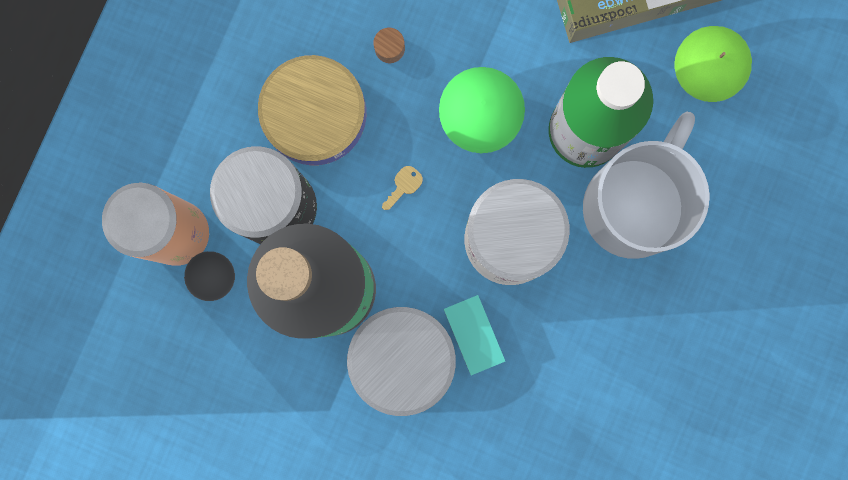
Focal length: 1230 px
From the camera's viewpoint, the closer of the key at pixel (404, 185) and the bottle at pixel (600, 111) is the bottle.
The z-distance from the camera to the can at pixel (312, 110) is 96.9 centimeters.
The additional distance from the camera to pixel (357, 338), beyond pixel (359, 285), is 15.1 centimeters.
